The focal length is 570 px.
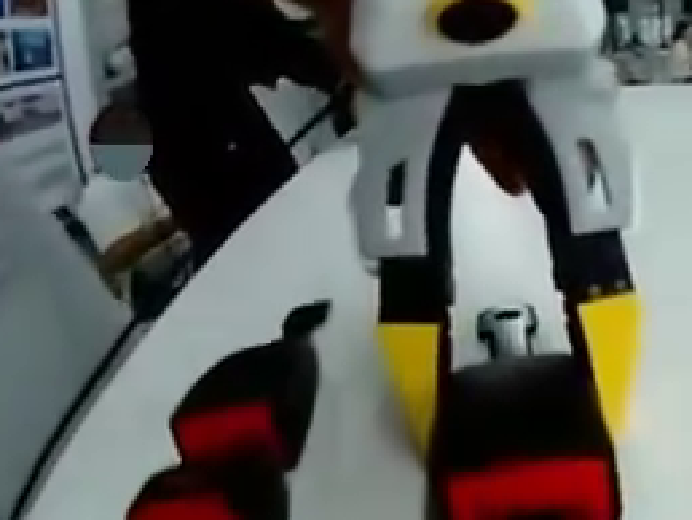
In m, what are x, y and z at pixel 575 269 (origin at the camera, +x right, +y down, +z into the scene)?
(0.072, 0.002, 0.169)

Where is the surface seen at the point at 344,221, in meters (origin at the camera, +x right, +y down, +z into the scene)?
(-0.002, -0.037, 0.546)

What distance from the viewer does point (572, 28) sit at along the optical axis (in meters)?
0.137

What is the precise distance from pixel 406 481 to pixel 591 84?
144 mm

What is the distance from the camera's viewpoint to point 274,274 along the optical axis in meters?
0.446

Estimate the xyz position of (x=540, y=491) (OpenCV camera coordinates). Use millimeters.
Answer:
(47, 58, 127)

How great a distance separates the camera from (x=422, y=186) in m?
0.180

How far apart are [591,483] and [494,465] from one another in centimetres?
2.6

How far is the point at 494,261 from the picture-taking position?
0.349 meters

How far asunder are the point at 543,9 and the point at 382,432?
0.158m

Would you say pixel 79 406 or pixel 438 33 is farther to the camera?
pixel 79 406

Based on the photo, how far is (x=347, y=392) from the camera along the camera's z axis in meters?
0.249

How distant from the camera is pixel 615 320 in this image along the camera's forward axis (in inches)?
6.51

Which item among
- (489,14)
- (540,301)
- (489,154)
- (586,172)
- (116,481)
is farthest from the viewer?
(540,301)

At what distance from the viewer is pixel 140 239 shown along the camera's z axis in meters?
1.615

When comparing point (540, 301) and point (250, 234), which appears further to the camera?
point (250, 234)

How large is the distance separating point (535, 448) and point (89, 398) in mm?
304

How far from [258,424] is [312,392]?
45 mm

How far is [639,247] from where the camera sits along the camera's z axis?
1.049 ft

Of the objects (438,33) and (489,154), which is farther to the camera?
(489,154)

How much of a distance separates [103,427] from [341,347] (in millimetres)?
147

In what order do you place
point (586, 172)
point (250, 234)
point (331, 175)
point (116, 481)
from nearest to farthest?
point (586, 172) < point (116, 481) < point (250, 234) < point (331, 175)

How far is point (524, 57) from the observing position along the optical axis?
14.7cm
